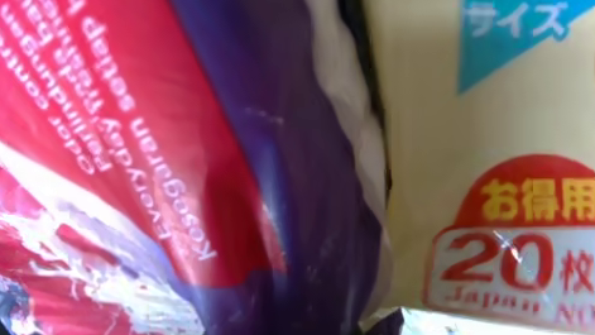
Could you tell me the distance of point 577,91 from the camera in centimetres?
12.5

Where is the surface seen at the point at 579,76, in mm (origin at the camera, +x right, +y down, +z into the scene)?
(82, -27, 124)

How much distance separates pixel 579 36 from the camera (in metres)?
0.122

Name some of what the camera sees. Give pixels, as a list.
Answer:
- cream packet [523, 201]

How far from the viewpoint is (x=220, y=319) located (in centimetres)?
7.3

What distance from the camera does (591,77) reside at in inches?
4.88

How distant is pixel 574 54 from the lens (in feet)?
0.404

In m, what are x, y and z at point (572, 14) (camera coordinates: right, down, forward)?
(0.077, -0.043, 0.120)

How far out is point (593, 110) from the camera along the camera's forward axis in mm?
126

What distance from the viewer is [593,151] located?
0.417ft

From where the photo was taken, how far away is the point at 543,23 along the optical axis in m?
0.122
